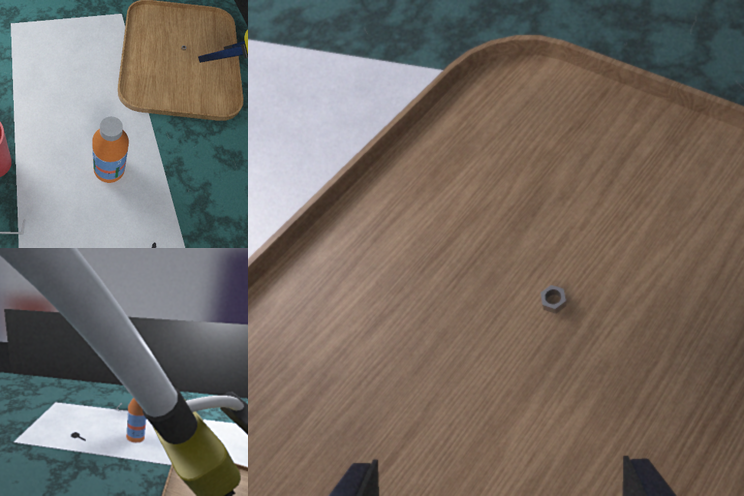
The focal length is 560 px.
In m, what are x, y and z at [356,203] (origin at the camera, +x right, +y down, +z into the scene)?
(-0.069, -0.022, 0.279)

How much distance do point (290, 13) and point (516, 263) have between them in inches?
10.21

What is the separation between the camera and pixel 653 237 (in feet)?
0.793

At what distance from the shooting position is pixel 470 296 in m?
0.241

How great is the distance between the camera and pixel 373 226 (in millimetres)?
269

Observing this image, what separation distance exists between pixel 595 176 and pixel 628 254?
45 mm

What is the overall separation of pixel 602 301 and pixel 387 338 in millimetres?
90

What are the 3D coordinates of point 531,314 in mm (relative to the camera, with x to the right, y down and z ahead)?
(15, 28, 232)

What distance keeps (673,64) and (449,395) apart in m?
0.210

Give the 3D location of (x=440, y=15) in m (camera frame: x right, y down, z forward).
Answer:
(-0.035, -0.147, 0.356)

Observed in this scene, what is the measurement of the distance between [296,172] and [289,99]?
0.059m

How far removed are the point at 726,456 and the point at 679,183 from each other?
0.119m

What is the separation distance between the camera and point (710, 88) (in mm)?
288

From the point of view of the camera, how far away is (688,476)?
0.626 feet

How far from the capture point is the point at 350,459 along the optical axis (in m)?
0.213

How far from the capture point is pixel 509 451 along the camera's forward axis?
20.5 centimetres

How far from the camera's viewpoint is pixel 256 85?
344 millimetres

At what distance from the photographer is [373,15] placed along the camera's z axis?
1.203 feet
